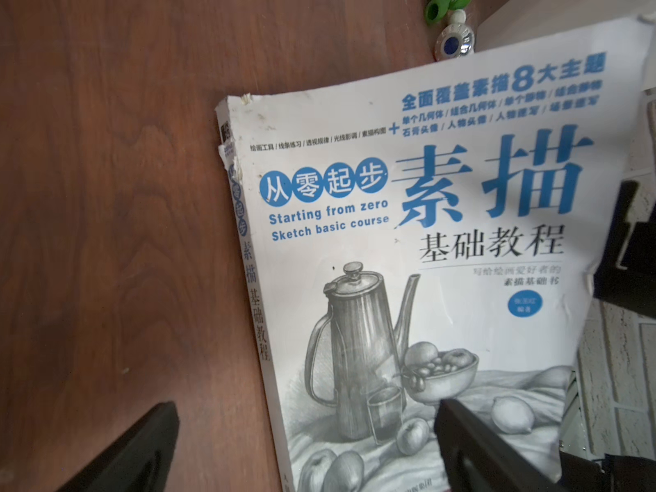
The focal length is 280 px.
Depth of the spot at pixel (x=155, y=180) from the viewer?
The depth is 0.128m.
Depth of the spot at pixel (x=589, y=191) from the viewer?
The depth is 0.147m.
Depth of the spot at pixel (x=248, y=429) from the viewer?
The depth is 0.147m.
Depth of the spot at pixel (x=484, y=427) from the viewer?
The depth is 0.079m.
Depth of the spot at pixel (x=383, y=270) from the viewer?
The depth is 0.163m.
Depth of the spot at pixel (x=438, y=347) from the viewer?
The depth is 0.174m.
